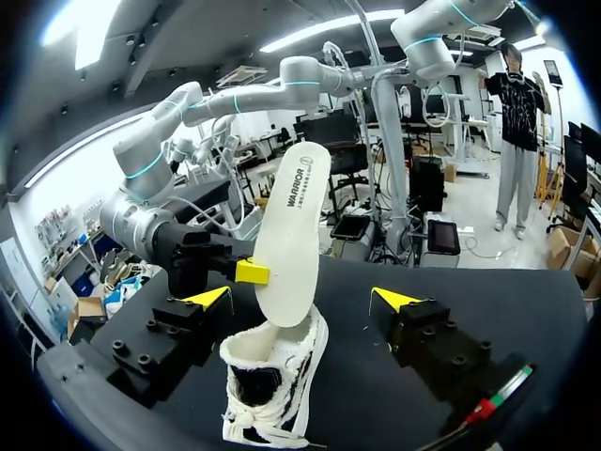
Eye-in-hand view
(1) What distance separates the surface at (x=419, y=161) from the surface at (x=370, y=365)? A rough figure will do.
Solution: Just about 140 centimetres.
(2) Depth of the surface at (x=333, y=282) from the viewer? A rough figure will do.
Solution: Somewhere near 36 centimetres.
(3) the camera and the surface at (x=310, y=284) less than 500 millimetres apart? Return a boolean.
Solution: True
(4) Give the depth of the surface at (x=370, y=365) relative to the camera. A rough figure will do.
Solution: I'd say 20 centimetres.
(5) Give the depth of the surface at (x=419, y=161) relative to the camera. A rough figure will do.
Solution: 121 centimetres from the camera.
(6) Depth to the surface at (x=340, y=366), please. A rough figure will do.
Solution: It's 21 centimetres away.
